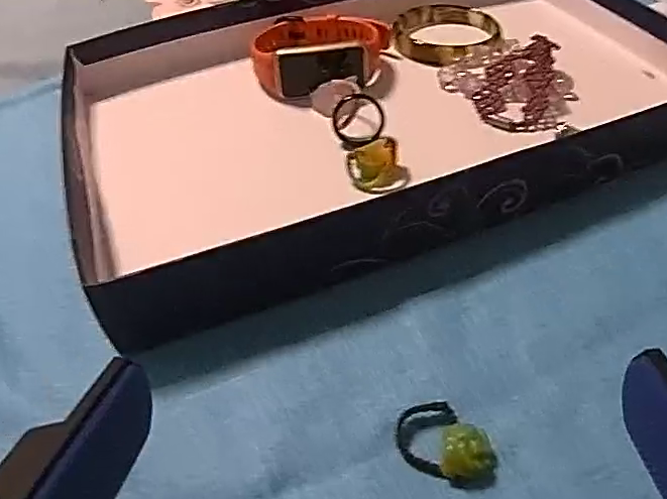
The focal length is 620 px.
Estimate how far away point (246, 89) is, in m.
0.306
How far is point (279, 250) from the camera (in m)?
0.183
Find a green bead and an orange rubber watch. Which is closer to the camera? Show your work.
Green bead: pixel (466, 450), depth: about 14.8 cm
Orange rubber watch: pixel (298, 53), depth: about 28.1 cm
Depths: 14.8 < 28.1
Answer: green bead
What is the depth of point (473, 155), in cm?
25.9
